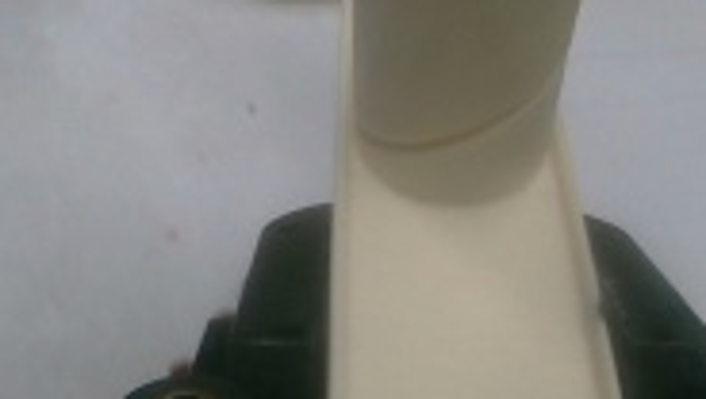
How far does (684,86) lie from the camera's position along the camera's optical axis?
13.83 inches

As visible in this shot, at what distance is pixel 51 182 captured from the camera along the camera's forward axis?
23.6cm

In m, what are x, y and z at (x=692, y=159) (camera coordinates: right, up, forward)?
(0.129, 0.015, 0.315)

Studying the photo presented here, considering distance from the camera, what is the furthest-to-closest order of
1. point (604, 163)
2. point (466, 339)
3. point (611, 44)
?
point (611, 44) → point (604, 163) → point (466, 339)

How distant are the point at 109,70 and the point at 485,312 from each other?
21.8cm

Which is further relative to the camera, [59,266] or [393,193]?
[59,266]

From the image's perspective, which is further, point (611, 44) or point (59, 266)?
point (611, 44)

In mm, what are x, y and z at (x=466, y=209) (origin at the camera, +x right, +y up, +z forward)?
(13, -1, 95)

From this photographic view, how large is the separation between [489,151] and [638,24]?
0.315m

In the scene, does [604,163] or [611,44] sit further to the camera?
[611,44]

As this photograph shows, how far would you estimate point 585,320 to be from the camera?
0.278ft

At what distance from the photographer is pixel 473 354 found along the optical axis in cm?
8.2

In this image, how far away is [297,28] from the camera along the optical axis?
12.44 inches

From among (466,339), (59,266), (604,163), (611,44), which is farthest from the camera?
(611,44)

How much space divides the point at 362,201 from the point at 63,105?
18.8cm

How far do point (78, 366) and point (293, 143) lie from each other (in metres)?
0.104

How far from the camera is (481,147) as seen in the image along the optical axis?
97 millimetres

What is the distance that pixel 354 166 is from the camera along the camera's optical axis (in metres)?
0.099

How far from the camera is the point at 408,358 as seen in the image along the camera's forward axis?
0.270 ft

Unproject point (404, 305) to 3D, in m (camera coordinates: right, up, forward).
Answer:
(0.005, -0.011, 0.087)

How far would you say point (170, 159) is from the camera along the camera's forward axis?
0.252 meters

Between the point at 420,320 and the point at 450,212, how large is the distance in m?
0.015

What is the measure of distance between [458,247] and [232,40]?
22.6 cm
